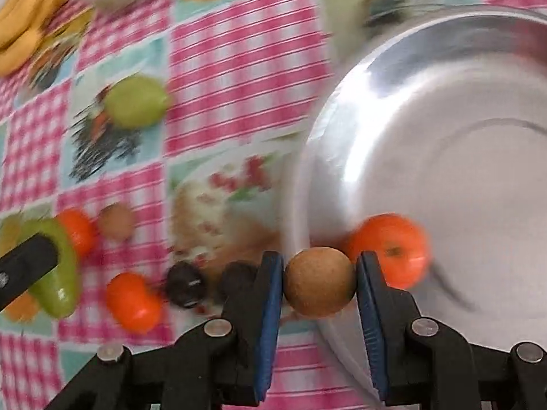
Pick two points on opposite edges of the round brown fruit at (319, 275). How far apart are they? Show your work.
Physical size ≈ 2.5 cm
Opposite edges: (319, 246), (319, 318)
Size in the image = 318 - 246 = 72 px
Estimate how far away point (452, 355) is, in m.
0.067
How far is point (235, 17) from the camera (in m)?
0.258
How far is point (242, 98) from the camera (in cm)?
23.2
